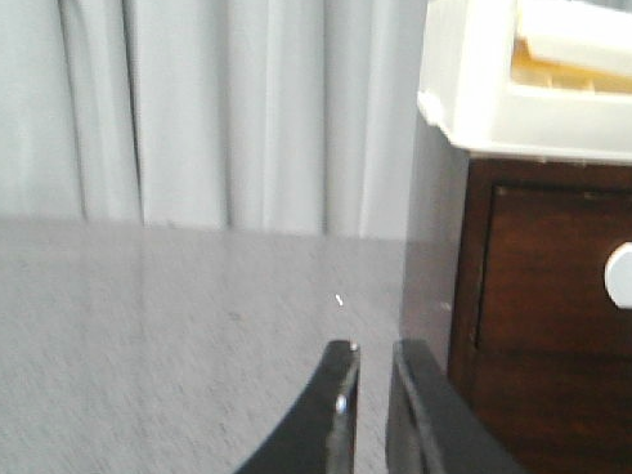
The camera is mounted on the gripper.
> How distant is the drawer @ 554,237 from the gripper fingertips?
roughly 19.3cm
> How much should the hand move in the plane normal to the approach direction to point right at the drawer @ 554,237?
right 8.3cm, down 4.4cm
